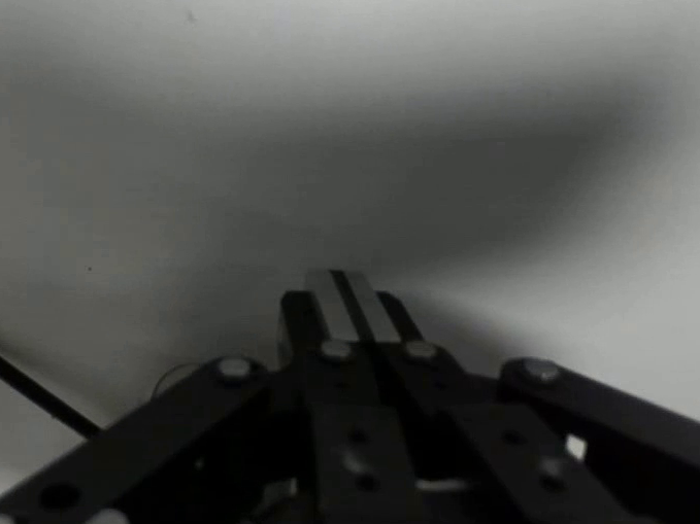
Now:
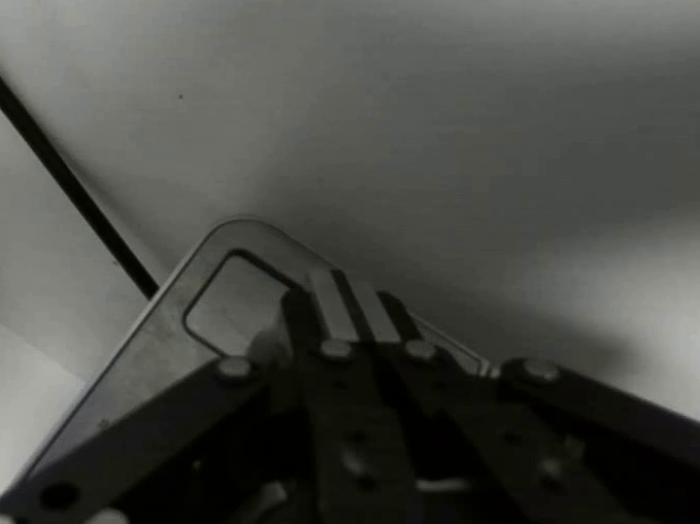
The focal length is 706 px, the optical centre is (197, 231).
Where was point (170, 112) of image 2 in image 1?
[82, 284]
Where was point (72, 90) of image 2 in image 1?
out of view
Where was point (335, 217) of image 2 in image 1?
[256, 336]
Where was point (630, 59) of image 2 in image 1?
[459, 182]
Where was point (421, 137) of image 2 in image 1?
[313, 263]
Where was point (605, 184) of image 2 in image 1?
[469, 269]
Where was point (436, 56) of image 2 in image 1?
[309, 204]
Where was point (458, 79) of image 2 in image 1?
[331, 217]
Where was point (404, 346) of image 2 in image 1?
on the gripper
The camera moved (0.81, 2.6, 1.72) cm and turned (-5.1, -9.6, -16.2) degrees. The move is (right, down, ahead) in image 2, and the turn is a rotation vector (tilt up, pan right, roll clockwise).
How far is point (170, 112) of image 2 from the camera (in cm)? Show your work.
Match in image 1: (82, 284)
Lens distortion: small
Corrected for the turn = (82, 284) rotated by (5.1, 9.6, 16.2) degrees = (199, 204)
Shift in y = 204 − 112 = 92 px
Pixels from centre = 204 − 231 = -27 px
Depth = (focal length × move down − pixels from centre × move ahead) / shift = (706 × 2.6 − (-27) × 1.72) / 92 = (1835.6 − (-46.44)) / 92 = 1882.04 / 92 = 20.5 cm
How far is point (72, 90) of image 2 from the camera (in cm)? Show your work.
Match in image 1: out of view, so can't triangulate
Depth ≈ 22.3 cm
